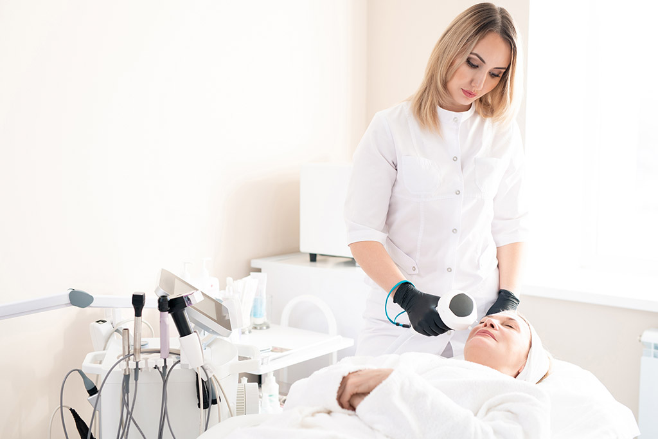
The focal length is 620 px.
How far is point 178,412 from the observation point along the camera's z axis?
3.85ft

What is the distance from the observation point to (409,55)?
2.70m

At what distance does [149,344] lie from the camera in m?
1.48

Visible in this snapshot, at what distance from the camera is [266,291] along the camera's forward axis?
8.05ft

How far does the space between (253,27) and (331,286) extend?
103 cm

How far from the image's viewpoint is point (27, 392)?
1783 mm

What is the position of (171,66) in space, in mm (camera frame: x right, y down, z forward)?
(-532, -517, 2086)

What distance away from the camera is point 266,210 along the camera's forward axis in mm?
2480

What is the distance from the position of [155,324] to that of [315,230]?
2.21 feet

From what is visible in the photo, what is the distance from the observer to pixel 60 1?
1776mm

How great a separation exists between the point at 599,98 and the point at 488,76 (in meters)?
1.34

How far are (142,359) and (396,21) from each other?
2048mm

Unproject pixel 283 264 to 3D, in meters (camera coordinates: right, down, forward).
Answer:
(-0.18, 0.18, 2.39)

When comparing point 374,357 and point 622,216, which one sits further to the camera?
point 622,216

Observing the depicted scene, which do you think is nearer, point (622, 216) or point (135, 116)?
point (135, 116)

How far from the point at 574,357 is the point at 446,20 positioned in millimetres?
1426

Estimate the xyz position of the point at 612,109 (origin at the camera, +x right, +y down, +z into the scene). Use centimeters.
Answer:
(117, -45, 254)

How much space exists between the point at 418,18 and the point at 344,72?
394mm

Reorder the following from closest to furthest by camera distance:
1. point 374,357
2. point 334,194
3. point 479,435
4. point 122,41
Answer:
1. point 479,435
2. point 374,357
3. point 122,41
4. point 334,194

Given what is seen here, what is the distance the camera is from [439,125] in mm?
1495

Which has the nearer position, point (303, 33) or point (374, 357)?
point (374, 357)

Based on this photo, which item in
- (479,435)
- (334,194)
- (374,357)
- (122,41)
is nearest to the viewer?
(479,435)

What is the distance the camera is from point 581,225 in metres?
2.59
